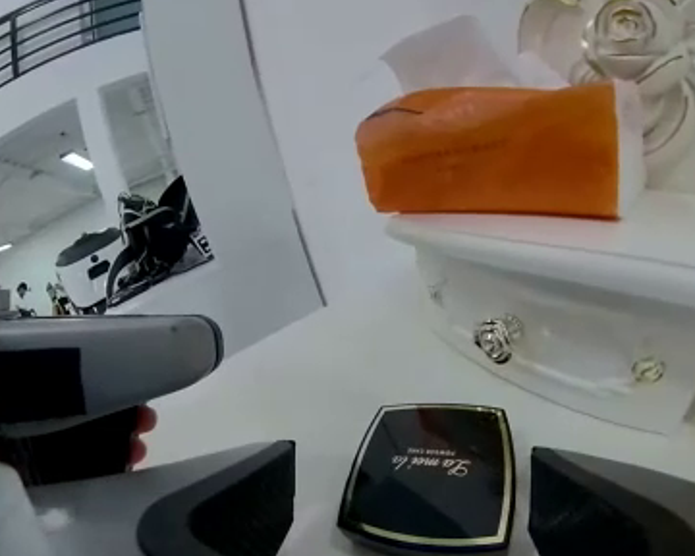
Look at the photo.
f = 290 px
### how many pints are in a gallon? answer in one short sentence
there are 8 pints in a gallon.

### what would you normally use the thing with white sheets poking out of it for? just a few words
wiping hands or faces

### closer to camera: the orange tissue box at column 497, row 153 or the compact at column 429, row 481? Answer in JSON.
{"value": "compact"}

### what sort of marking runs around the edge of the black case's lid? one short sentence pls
there's a thin gold border around the edge of the lid.

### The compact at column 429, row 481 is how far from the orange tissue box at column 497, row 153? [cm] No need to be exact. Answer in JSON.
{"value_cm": 14}

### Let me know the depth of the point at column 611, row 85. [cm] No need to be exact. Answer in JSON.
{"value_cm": 7}

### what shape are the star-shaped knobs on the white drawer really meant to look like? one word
roses

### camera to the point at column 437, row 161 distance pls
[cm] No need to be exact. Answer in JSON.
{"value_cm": 14}

